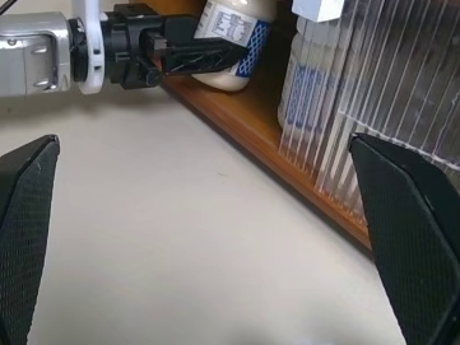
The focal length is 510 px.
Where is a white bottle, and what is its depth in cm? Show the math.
Position in the image: (240, 9)
Endpoints: (202, 16), (266, 41)
Size in the image = sqrt((266 - 202)^2 + (41 - 16)^2) = 69 px
Actual size: about 5.1 cm
Distance = focal length * actual size / size in the image = 510 * 5.1 / 69 = 37.7 cm
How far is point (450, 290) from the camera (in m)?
0.07
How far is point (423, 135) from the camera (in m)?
0.25
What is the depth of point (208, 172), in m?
0.36
